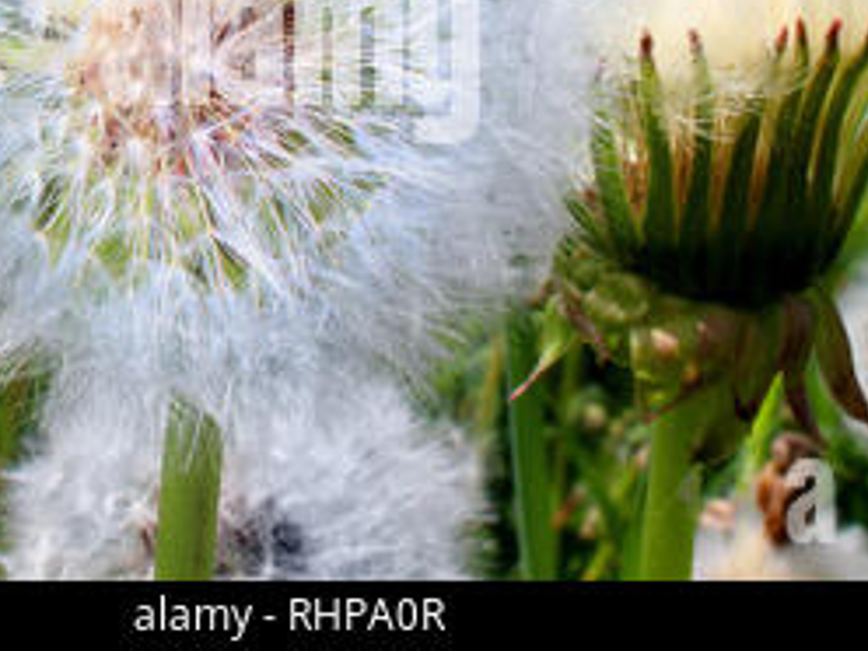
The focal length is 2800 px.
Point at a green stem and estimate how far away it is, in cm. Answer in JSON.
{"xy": [187, 498], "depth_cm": 19.2}
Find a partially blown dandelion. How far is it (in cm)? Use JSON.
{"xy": [267, 495], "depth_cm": 23.8}
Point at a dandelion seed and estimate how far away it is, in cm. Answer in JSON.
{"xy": [225, 61], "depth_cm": 19.8}
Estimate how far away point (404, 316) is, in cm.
18.7
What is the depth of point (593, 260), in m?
0.203
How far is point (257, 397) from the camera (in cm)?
18.6
